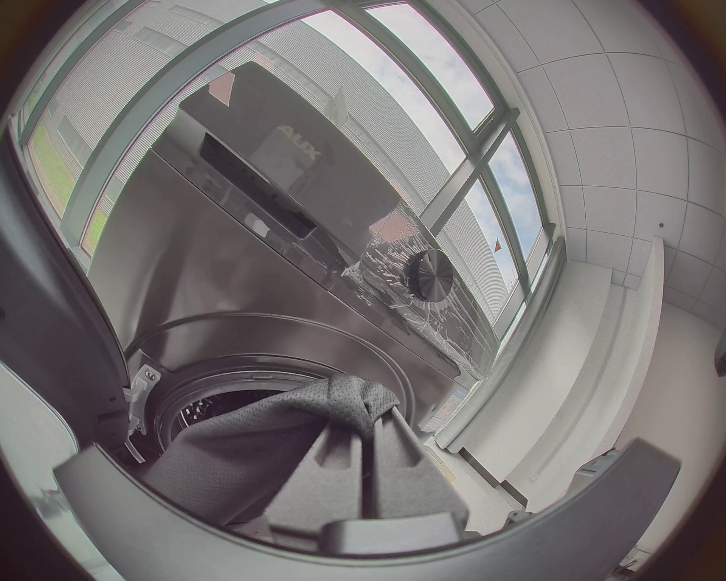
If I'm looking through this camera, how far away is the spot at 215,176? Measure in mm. 115 millimeters
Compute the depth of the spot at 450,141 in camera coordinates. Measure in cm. 103.2 centimeters
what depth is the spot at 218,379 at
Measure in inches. 6.3 inches
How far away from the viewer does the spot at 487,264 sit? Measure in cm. 149.6 centimeters
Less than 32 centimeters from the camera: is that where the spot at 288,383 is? Yes
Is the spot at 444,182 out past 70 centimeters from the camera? Yes
